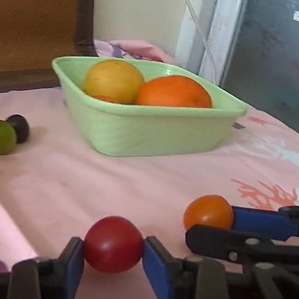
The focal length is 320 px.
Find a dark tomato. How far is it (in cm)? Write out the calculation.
Pixel: (19, 127)
Edge pixels: (12, 114), (26, 140)
Apparent size = sqrt((26 - 12)^2 + (140 - 114)^2) = 30 px
Actual size: about 2.6 cm
Depth = focal length * actual size / apparent size = 320 * 2.6 / 30 = 27.7 cm
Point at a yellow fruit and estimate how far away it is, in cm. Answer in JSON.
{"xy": [114, 81], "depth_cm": 30.4}
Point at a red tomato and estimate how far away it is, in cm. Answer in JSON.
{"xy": [114, 244], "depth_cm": 14.0}
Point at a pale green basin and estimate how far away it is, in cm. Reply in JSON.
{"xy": [153, 128], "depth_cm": 26.4}
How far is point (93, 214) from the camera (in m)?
0.210
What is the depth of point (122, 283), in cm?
16.8
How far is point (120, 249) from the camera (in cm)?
14.0
